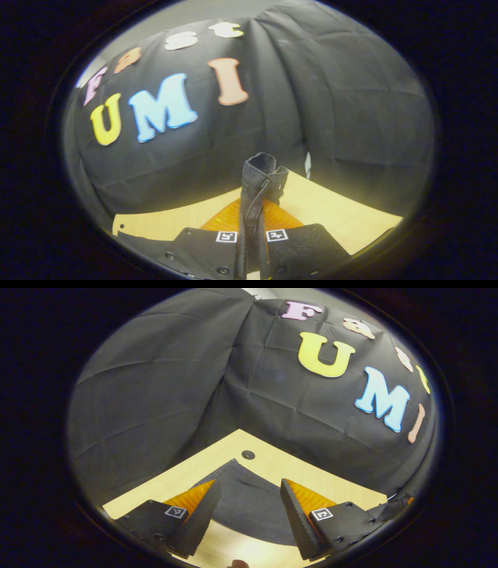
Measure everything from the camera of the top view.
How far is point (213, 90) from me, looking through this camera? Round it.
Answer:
58cm
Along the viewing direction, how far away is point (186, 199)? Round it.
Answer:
62cm
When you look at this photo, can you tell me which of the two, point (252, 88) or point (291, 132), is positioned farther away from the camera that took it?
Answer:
point (291, 132)
